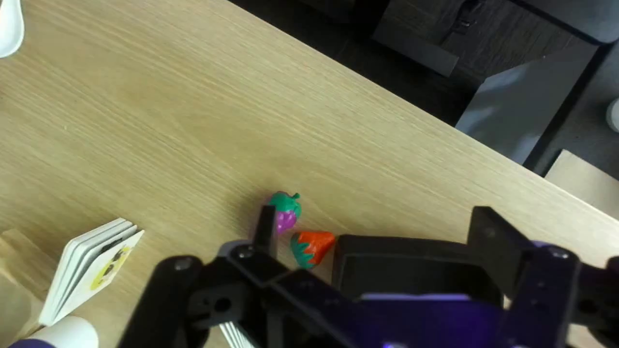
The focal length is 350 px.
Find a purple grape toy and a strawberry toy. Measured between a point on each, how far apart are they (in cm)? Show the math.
Purple grape toy: pixel (284, 202), depth ~ 38.4 cm
Strawberry toy: pixel (310, 243), depth ~ 39.1 cm
Gap in the image plane ~ 5.4 cm
Depth gap = 39.1 - 38.4 = 0.7 cm
Total distance = sqrt(gap in the image plane**2 + depth gap**2) = sqrt(5.4**2 + 0.7**2) = 5.4 cm
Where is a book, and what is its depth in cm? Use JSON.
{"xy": [95, 253], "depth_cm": 34.9}
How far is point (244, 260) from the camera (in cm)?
11.1
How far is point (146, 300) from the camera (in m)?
0.092
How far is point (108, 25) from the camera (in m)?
0.408
